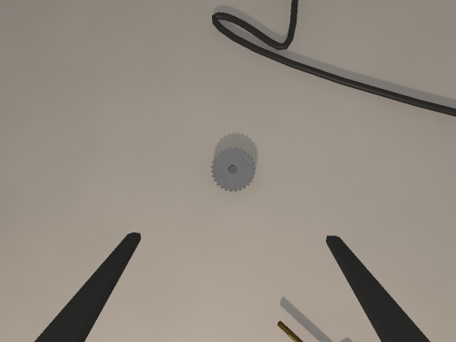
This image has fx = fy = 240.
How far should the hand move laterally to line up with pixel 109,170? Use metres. 0.113 metres left or so.
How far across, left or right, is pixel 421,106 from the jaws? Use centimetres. About 14.7 centimetres right.
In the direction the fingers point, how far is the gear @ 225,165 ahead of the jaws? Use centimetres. About 9.8 centimetres.
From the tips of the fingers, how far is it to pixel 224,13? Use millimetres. About 197 millimetres straight-line.
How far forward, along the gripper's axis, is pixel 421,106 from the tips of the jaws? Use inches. Something like 4.1 inches.
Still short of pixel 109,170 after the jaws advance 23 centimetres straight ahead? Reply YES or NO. NO
